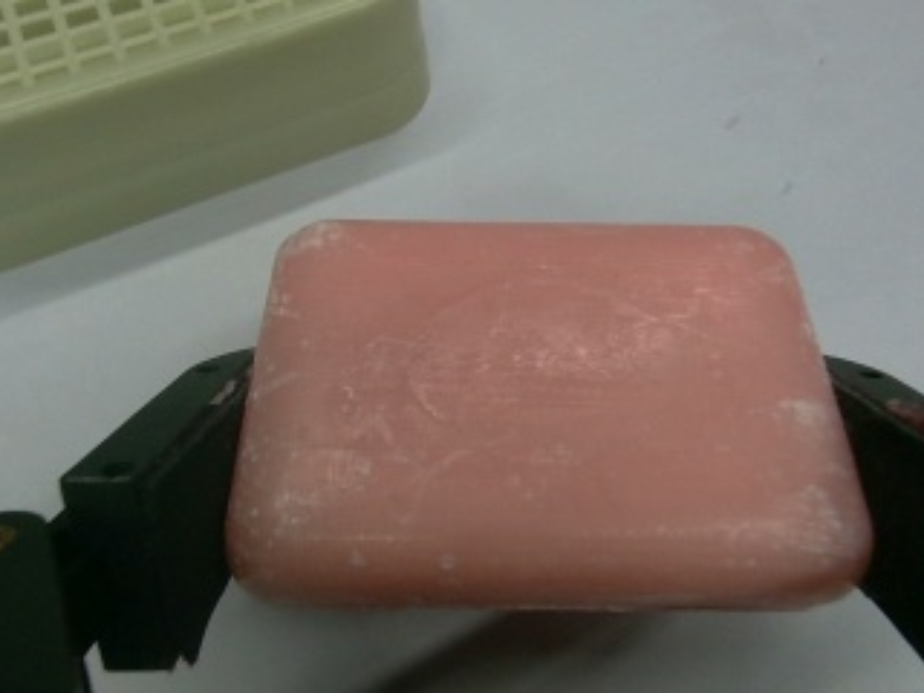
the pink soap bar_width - 4.9 cm.
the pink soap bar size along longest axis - 7.0 cm.
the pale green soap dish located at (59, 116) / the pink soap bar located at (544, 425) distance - 10.5 cm.
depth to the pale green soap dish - 11.2 cm.
